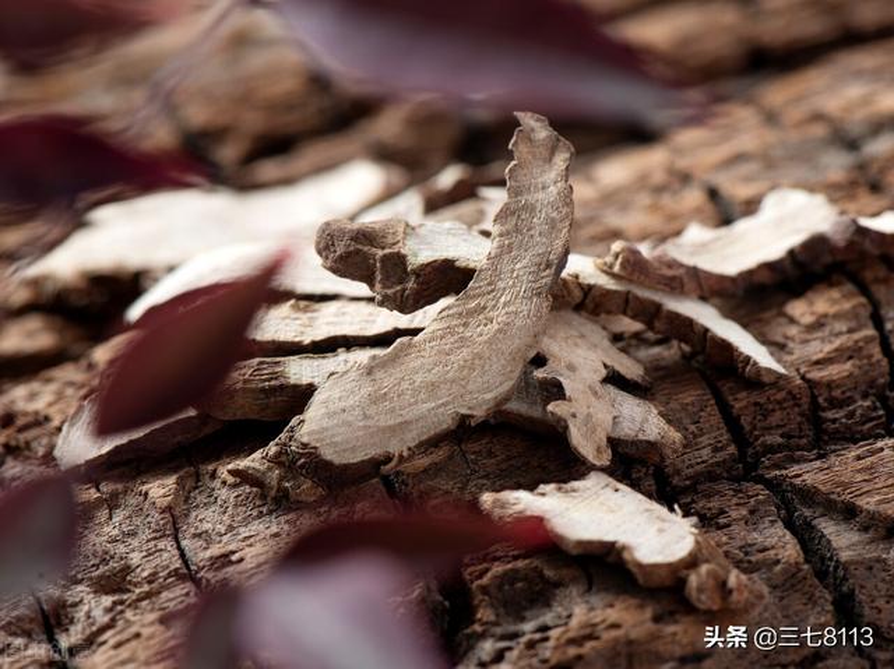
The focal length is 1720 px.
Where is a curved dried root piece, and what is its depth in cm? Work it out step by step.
Position in the image: (581, 284)
Endpoints: (317, 238), (782, 368)
Size in pixels = sqrt((782 - 317)^2 + (368 - 238)^2) = 483 px
Actual size: about 6.0 cm
Depth = focal length * actual size / size in pixels = 1720 * 6.0 / 483 = 21.4 cm
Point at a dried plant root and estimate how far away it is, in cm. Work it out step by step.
Position in the image: (278, 384)
Endpoints: (203, 409), (383, 348)
Size in pixels = sqrt((383 - 203)^2 + (409 - 348)^2) = 190 px
Actual size: about 2.4 cm
Depth = focal length * actual size / size in pixels = 1720 * 2.4 / 190 = 21.7 cm
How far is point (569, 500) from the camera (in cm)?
19.8
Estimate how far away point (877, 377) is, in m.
0.227
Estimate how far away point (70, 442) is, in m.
0.225
